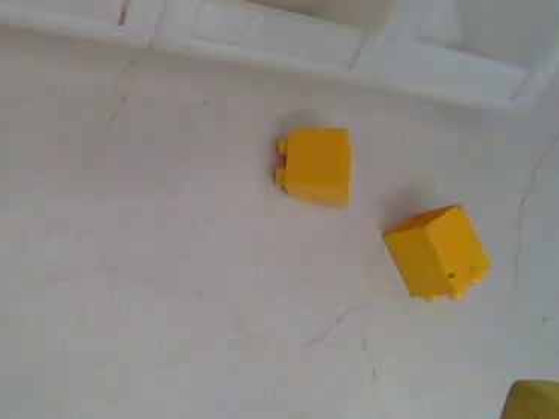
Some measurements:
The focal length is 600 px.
1. Would it be wrong to deny that the yellow brick at column 317, row 155 is to the right of the yellow lego at column 435, row 247, from the camera's perspective?
A. yes
B. no
B
2. Rotate the picture so its left edge becomes the top. Is the yellow lego at column 435, row 247 now above or below the yellow brick at column 317, row 155?
A. below
B. above
A
